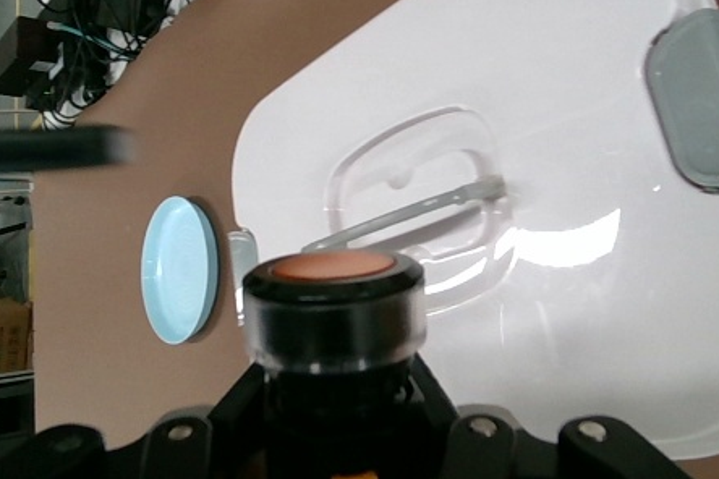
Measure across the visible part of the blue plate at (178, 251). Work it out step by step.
Real size: about 18.4 cm
Opposite edges: (179, 198), (179, 342)
Size in the image = 342 - 198 = 144 px
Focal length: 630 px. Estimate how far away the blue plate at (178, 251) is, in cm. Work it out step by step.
Depth = focal length * real size / size in the image = 630 * 18.4 / 144 = 80.5 cm
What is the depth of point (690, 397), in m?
0.219
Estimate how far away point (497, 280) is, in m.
0.285
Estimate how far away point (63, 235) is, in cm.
116.8
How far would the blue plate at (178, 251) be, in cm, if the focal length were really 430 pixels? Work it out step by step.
Depth = focal length * real size / size in the image = 430 * 18.4 / 144 = 54.9 cm
